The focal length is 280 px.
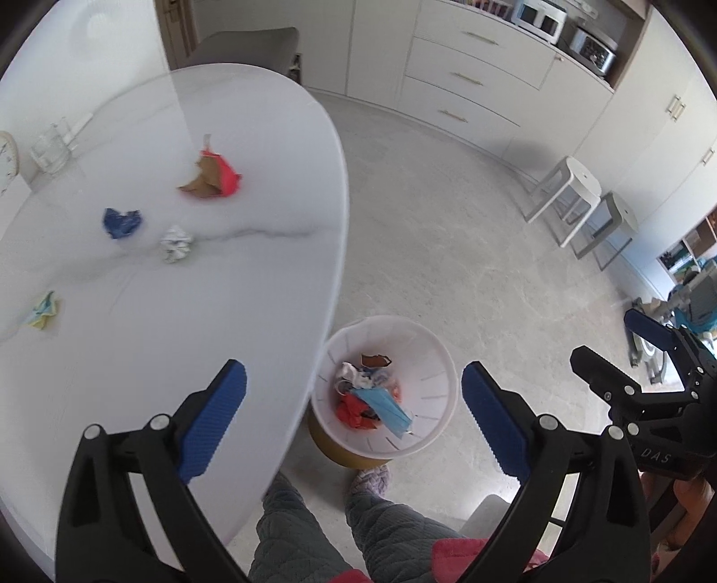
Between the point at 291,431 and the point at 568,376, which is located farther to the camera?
the point at 568,376

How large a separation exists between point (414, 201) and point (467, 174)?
46.8 centimetres

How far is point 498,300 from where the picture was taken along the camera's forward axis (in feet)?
3.619

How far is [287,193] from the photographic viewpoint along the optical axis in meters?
0.295

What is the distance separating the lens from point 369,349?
0.582 meters

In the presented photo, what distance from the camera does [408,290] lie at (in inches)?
42.63

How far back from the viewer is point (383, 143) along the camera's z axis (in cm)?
146.1

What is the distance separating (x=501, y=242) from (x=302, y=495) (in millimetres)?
1410

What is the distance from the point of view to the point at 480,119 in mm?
1338

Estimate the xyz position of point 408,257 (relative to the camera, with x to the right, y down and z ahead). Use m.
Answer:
(0.236, -0.149, 1.147)

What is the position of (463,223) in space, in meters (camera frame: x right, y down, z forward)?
(0.548, -0.343, 1.259)

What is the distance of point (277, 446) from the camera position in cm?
19.3

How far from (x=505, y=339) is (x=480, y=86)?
4.616 ft

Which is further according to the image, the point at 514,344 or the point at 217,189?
the point at 514,344

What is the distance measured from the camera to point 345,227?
0.283m

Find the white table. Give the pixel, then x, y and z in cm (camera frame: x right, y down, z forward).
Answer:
(251, 314), at (-9.1, 2.0, 23.6)

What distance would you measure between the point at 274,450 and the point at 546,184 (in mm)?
1914
